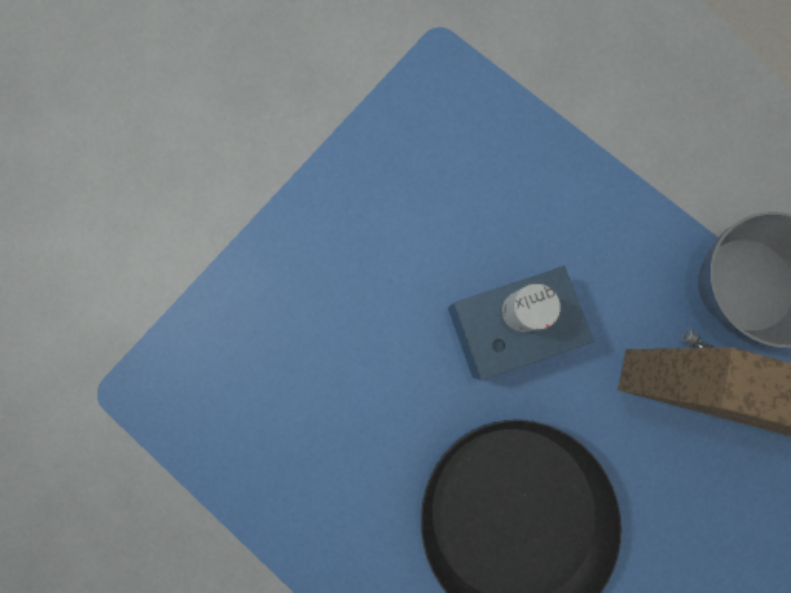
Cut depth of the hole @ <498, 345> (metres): 0.006
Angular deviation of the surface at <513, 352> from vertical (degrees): 89
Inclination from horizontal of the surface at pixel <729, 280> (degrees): 0
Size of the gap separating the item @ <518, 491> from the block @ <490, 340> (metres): 0.032
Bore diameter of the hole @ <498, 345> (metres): 0.009
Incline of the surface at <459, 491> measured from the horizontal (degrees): 0
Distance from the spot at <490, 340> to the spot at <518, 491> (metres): 0.117
